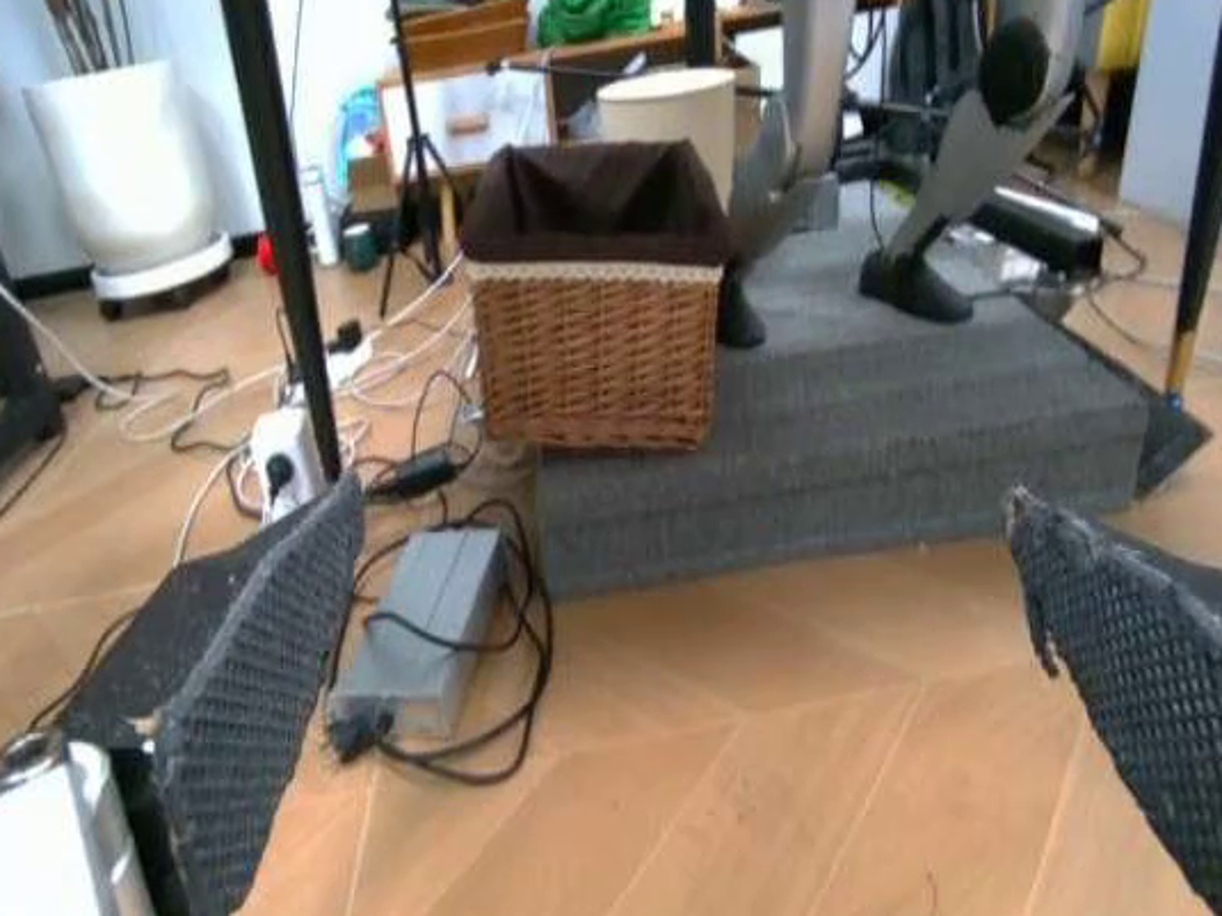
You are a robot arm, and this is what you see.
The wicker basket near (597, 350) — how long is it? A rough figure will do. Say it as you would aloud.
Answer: twenty-eight centimetres
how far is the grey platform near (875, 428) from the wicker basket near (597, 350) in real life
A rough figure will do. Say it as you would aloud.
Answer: thirty-six centimetres
